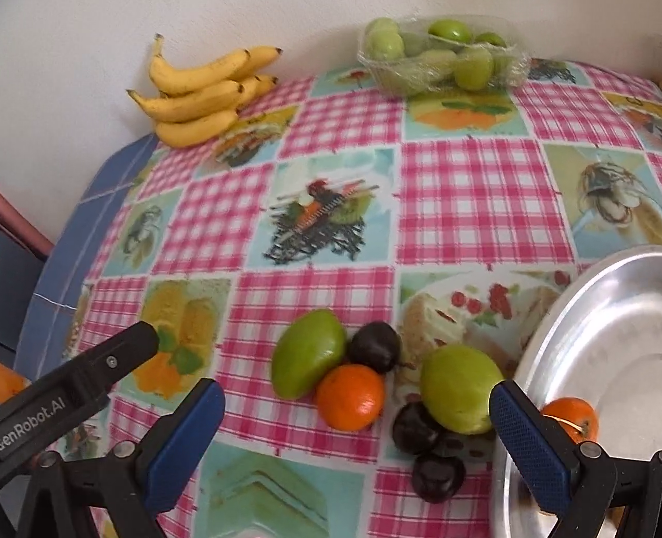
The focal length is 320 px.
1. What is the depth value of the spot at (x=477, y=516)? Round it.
roughly 0.12 meters
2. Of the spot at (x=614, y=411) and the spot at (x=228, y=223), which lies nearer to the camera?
the spot at (x=614, y=411)
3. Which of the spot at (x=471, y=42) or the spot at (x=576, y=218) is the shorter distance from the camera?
the spot at (x=576, y=218)
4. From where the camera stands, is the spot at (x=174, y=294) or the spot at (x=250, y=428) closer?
the spot at (x=250, y=428)
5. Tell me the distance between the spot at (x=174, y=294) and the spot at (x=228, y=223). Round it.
roughly 0.08 meters
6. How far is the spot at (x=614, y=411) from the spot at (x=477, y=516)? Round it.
roughly 0.10 meters
